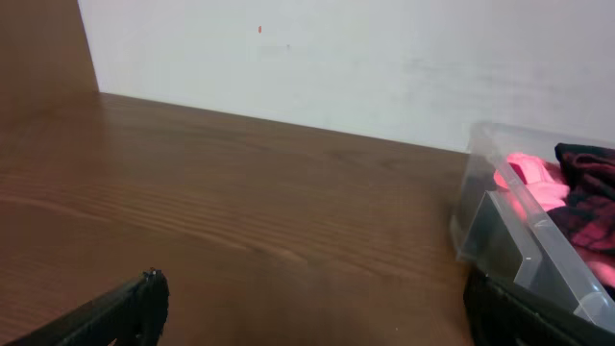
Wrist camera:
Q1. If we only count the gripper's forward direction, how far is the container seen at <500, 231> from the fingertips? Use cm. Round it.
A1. 14 centimetres

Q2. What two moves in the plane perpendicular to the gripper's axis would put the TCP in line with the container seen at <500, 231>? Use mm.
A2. 157 millimetres right, then 82 millimetres down

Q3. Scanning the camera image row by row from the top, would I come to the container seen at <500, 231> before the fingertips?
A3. yes

